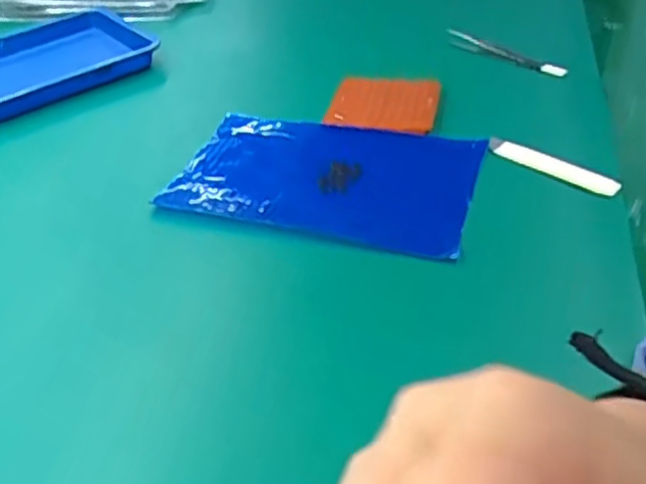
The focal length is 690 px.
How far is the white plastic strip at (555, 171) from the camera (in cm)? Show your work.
Edges: (489, 142), (618, 192)
Real size ≈ 10.1 cm
Size in pixels = √((618 − 489)² + (192 − 142)²) = 138 px
Distance from the camera = focal length × real size ÷ size in pixels = 690 × 10.1 ÷ 138 = 50.5 cm
